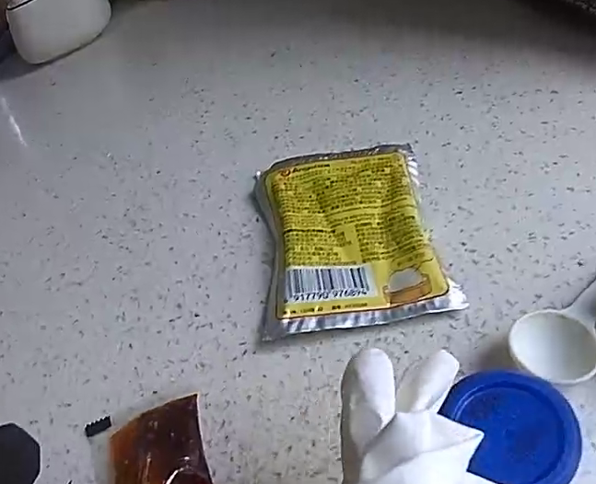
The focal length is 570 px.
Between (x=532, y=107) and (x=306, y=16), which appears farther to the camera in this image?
(x=306, y=16)

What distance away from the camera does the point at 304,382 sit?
20.0 cm

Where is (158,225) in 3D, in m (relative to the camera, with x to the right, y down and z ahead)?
(-0.070, -0.010, 0.279)

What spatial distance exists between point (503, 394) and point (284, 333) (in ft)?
0.29

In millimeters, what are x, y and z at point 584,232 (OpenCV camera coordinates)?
(128, -10, 233)

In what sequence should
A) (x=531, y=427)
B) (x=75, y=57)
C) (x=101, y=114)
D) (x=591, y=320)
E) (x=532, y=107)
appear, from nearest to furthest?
(x=531, y=427) < (x=591, y=320) < (x=532, y=107) < (x=101, y=114) < (x=75, y=57)

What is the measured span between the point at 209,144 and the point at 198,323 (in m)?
0.13

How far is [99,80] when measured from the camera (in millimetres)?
429

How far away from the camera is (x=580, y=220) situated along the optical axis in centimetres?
23.9

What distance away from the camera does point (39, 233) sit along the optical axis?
0.981 ft

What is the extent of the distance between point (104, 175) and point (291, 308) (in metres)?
0.17

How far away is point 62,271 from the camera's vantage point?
0.27m

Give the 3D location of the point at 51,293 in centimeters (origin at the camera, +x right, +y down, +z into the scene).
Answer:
(-12.3, 1.9, 26.1)

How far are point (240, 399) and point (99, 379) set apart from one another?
65 mm

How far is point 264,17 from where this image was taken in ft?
1.50

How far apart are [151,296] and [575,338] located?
17.8cm

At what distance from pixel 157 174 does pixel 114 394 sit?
140 millimetres

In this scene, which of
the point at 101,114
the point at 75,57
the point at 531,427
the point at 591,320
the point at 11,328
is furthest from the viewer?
the point at 75,57

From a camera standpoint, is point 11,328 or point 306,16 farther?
point 306,16

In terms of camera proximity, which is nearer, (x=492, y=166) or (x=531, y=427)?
(x=531, y=427)

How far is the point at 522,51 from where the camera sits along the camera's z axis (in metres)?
0.36

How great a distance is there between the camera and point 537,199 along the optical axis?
0.827 ft

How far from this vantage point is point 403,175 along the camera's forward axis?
26.5 centimetres
